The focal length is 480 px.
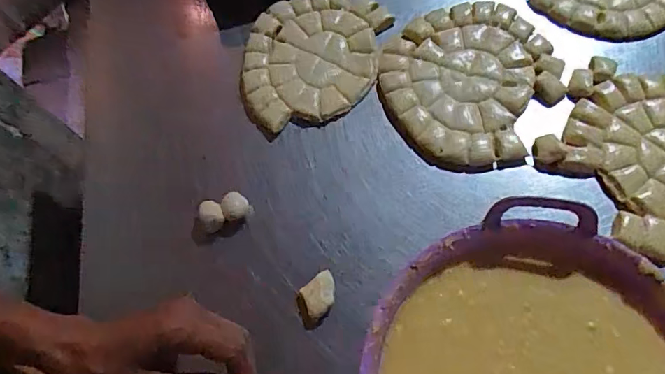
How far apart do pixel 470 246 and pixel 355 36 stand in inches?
14.04

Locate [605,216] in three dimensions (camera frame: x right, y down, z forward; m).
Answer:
(0.313, 0.033, 0.533)

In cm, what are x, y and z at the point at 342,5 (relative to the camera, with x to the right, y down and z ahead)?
(1.5, -26.3, 67.8)

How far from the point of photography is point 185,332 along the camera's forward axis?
0.350m

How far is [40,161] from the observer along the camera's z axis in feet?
4.201

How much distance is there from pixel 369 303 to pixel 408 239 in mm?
87

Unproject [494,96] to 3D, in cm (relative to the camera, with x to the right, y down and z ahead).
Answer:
(20.9, -11.6, 59.9)

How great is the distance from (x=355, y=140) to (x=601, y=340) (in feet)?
1.123

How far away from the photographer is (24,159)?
1234 mm

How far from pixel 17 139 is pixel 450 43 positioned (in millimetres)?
1118

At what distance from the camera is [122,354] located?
348 mm

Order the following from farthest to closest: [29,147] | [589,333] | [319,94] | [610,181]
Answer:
[29,147] > [319,94] > [610,181] > [589,333]

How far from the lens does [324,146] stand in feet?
1.990

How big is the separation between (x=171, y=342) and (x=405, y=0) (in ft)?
1.873

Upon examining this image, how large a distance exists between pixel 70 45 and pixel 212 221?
1.682 meters

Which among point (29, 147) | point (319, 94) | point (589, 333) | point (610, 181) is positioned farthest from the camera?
point (29, 147)

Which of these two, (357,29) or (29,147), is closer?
(357,29)

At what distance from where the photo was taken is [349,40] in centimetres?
65.7

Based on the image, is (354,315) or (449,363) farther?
(354,315)

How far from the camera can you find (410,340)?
432mm

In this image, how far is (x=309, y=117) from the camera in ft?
2.044

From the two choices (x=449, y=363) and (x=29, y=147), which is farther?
(x=29, y=147)

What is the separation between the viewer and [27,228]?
1208 millimetres
